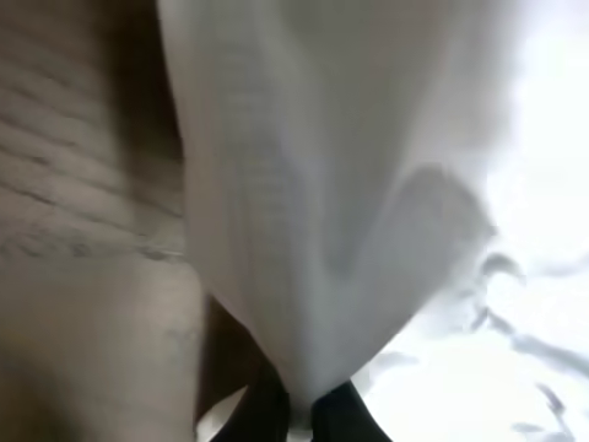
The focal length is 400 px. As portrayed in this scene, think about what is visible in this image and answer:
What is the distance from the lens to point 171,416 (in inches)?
5.93

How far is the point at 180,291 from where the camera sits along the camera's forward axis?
127mm

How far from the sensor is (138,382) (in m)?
0.140

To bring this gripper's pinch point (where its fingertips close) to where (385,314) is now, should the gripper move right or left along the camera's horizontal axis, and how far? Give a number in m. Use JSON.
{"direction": "right", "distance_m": 0.035}

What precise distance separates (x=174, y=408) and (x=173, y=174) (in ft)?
0.304

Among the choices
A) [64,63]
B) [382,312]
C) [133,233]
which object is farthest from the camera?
[382,312]

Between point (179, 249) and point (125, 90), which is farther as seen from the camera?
point (179, 249)

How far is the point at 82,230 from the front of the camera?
111 millimetres

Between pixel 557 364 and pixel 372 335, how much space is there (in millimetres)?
94

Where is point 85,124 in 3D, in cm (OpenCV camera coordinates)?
(-5.2, -2.4, 9.9)

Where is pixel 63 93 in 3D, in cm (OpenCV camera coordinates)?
(-5.6, -3.0, 9.5)

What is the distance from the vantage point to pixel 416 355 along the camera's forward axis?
0.513 feet

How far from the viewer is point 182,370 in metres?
0.142

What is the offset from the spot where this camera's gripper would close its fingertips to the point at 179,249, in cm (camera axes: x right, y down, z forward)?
(-3.4, -2.5, 2.5)

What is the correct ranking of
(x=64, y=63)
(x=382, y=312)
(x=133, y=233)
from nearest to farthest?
1. (x=64, y=63)
2. (x=133, y=233)
3. (x=382, y=312)

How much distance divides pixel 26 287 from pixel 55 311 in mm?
11

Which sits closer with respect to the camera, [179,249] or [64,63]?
[64,63]

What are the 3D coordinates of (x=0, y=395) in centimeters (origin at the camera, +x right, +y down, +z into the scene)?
(-9.6, 5.7, 12.9)

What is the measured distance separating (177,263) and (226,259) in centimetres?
1.6

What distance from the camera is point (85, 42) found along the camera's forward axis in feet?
0.300

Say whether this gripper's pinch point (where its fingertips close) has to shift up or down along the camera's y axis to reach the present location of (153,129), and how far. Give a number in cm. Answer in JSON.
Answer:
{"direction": "up", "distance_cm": 5.8}

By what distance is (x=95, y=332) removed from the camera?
0.126 m

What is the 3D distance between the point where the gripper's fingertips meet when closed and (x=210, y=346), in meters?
0.054

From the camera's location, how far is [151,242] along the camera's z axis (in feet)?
0.385

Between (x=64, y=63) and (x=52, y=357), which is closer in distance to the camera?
(x=64, y=63)
